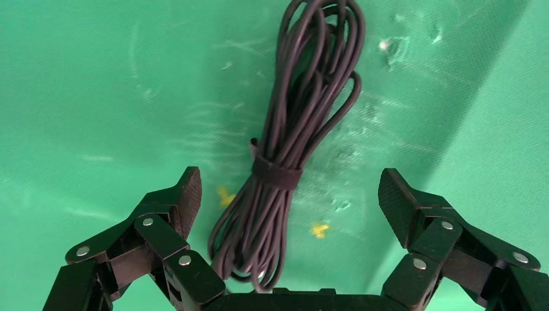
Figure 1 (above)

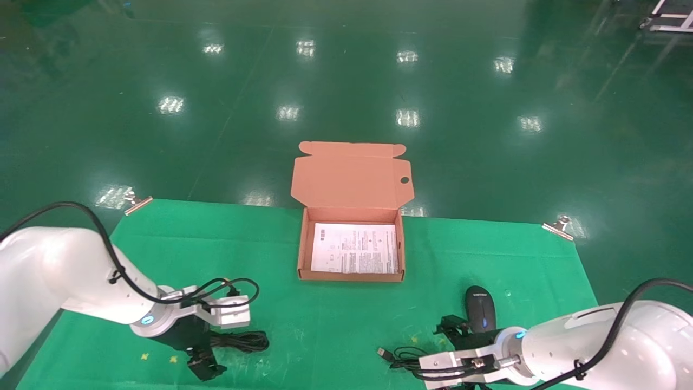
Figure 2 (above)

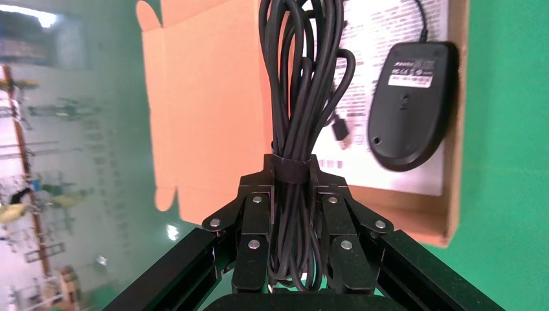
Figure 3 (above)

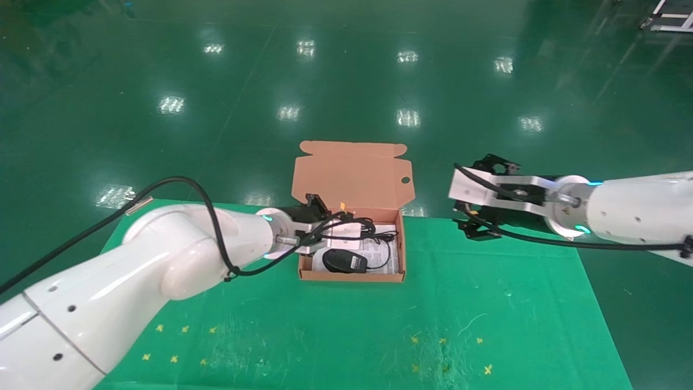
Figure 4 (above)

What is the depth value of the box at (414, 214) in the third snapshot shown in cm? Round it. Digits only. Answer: 25
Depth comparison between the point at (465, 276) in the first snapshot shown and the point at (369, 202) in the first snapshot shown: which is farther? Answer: point at (369, 202) in the first snapshot shown
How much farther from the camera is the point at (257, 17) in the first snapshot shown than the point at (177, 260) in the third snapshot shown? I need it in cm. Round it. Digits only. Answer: 6
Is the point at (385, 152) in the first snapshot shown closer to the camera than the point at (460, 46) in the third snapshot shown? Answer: Yep.
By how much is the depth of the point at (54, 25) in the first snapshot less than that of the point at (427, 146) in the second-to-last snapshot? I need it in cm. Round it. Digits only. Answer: 8
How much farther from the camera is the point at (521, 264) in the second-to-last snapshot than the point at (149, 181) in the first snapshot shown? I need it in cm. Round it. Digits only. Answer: 3
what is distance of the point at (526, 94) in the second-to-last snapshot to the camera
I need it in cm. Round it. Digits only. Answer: 19
